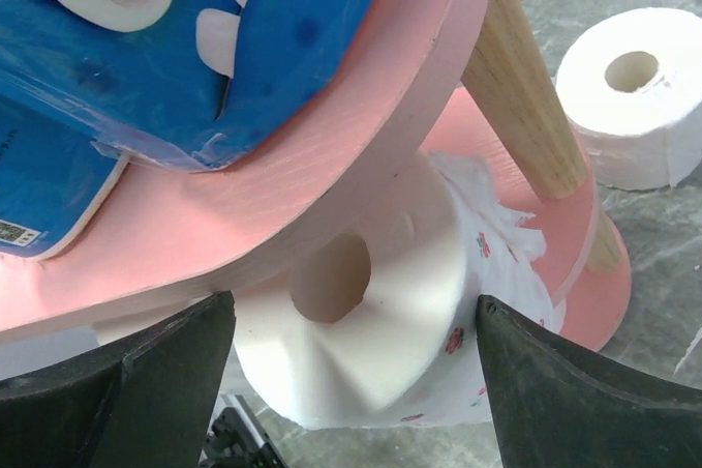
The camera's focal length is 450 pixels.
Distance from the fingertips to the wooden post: 9.9 centimeters.
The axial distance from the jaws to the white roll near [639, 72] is 24.7 centimeters.
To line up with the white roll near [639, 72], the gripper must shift right.
